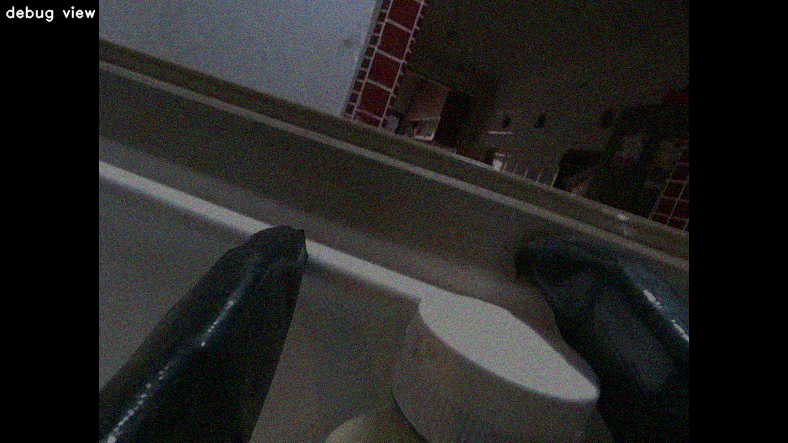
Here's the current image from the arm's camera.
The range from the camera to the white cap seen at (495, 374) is 6.4 centimeters.
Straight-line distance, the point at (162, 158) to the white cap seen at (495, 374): 12.3 centimeters.
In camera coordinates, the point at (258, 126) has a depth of 11.9 centimeters.
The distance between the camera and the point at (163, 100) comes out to 12.5 centimeters.
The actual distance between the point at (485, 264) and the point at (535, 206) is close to 2.2 centimeters.
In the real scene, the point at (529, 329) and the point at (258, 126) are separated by 9.7 centimeters, point to point.
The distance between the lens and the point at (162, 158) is 12.6 centimeters.
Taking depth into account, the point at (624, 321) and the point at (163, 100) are 14.4 centimeters apart.
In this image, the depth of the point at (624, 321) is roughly 6.7 centimeters.
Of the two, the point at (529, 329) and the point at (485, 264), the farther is the point at (485, 264).
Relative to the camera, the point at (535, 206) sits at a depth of 10.0 centimeters.
